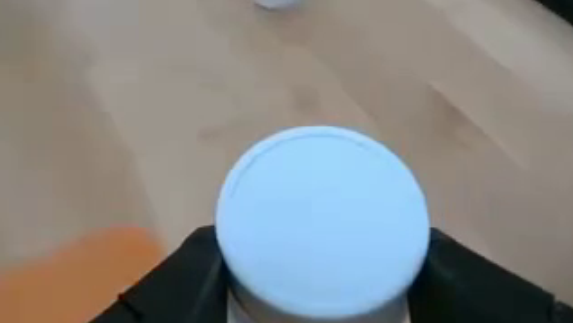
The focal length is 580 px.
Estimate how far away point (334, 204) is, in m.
0.097
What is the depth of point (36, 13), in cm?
45.2
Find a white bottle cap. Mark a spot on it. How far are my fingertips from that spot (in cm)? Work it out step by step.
Where the fingertips would meet: pixel (311, 249), depth ≈ 10.9 cm
White bottle cap: pixel (319, 217), depth ≈ 9.6 cm
Ahead = object depth − fingertip depth = 9.6 − 10.9 = -1.3 cm
Right of the fingertips ≈ 0.0 cm
Down from the fingertips ≈ -0.8 cm
Total distance = √(ahead² + right² + down²) = √((-1.3)² + 0.0² + (-0.8)²) = 1.5 cm
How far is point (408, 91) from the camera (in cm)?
36.2
